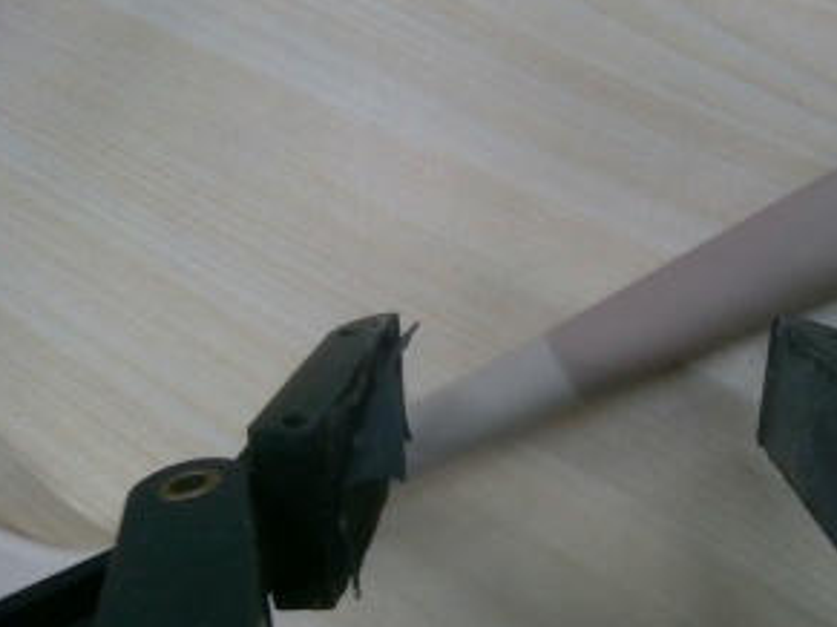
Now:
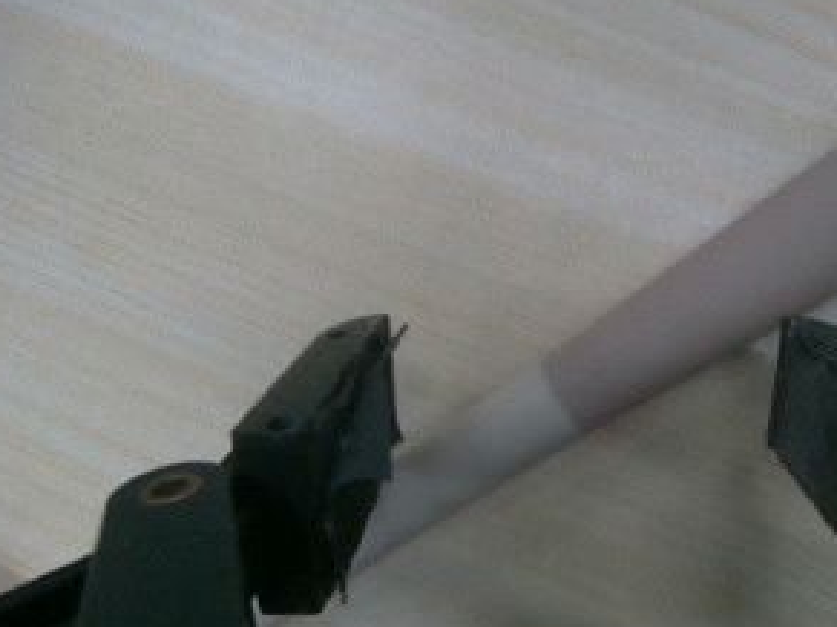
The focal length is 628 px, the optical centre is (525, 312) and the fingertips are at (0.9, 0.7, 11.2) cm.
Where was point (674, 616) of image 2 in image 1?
[651, 599]
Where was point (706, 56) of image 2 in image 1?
[719, 104]
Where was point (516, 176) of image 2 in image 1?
[545, 188]
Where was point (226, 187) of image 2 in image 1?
[299, 179]
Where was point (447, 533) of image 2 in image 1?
[444, 495]
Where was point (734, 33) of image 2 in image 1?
[745, 87]
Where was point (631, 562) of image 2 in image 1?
[615, 540]
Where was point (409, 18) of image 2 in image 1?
[471, 57]
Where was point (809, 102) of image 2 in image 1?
[806, 146]
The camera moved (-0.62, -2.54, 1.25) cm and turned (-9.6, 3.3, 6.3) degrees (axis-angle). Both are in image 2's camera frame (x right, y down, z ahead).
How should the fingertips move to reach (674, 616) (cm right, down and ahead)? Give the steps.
In image 1: (651, 599)
Lens distortion: small
Without the rotation = (651, 599) rotated by (9.6, -3.3, -6.3) degrees = (631, 465)
Shift in y = 465 - 616 = -151 px
Pixels from centre = 465 - 312 = 153 px
Depth = (focal length × move down - pixels from centre × move ahead) / shift = (628 × (-2.54) - 153 × 1.25) / (-151) = (-1595.12 - 191.25) / (-151) = -1786.37 / (-151) = 11.8 cm
Right of the camera = (x - centre x) × depth / focal length = (674 - 525) × 11.8 / 628 = 2.8 cm
Down from the camera = (y - centre y) × depth / focal length = (616 - 312) × 11.8 / 628 = 5.7 cm
Offset = (right, down, depth) - fingertips = (2.8, 5.7, 11.8) - (0.9, 0.7, 11.2) = (1.9, 5.0, 0.6) cm
Between the fingers? no
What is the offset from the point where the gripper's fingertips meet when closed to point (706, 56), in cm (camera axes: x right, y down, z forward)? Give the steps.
In image 1: (719, 104)
Lens distortion: small
Without the rotation = (719, 104) rotated by (9.6, -3.3, -6.3) degrees = (662, -36)
Shift in y = -36 - 56 = -92 px
Pixels from centre = -36 - 312 = -348 px
Depth = (focal length × move down - pixels from centre × move ahead) / shift = (628 × (-2.54) - (-348) × 1.25) / (-92) = (-1595.12 - (-435)) / (-92) = -1160.12 / (-92) = 12.6 cm
Right of the camera = (x - centre x) × depth / focal length = (706 - 525) × 12.6 / 628 = 3.6 cm
Down from the camera = (y - centre y) × depth / focal length = (56 - 312) × 12.6 / 628 = -5.1 cm
Offset = (right, down, depth) - fingertips = (3.6, -5.1, 12.6) - (0.9, 0.7, 11.2) = (2.7, -5.8, 1.4) cm
Between the fingers? no
